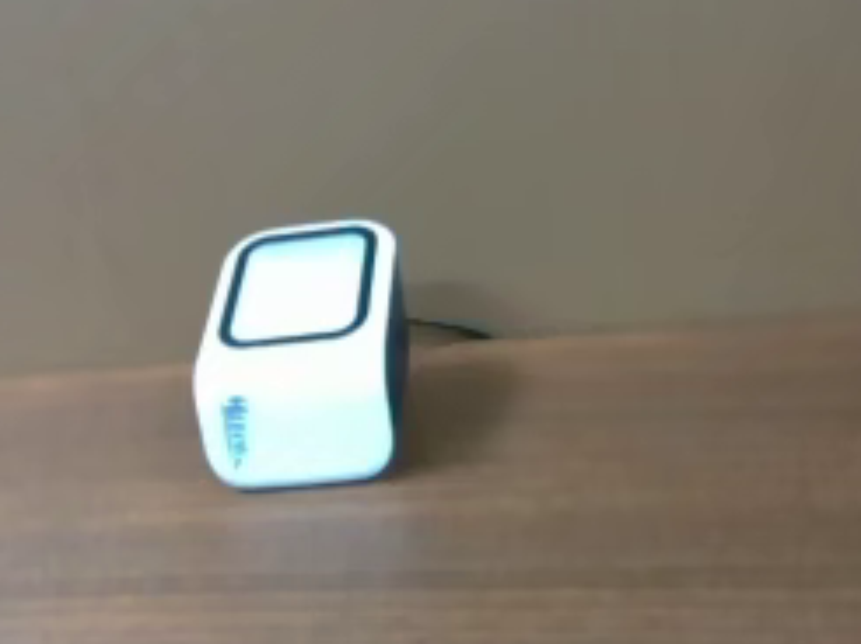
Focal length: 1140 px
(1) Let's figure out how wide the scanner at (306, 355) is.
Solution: around 9.4cm
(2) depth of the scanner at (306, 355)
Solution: around 50.4cm
